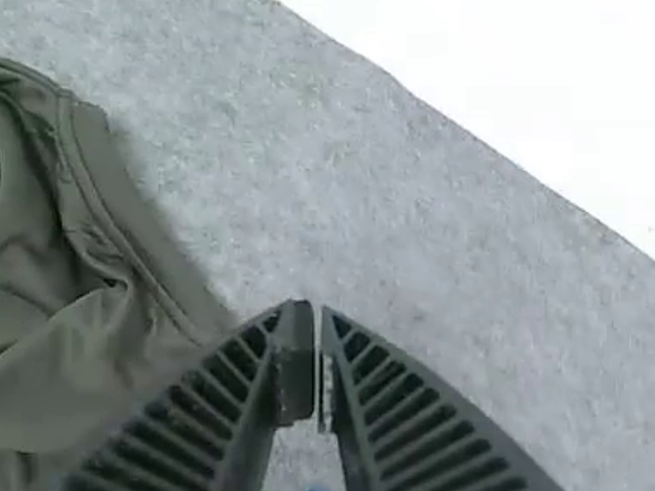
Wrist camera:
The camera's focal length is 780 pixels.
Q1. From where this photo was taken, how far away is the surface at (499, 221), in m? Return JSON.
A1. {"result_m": 0.54}

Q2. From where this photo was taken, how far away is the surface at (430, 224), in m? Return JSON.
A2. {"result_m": 0.50}

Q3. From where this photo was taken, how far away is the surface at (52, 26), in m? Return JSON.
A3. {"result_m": 0.43}

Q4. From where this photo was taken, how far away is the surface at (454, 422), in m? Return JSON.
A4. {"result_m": 0.10}

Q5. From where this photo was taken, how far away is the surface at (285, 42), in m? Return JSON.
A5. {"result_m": 0.50}

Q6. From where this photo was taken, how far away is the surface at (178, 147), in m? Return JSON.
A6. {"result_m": 0.44}

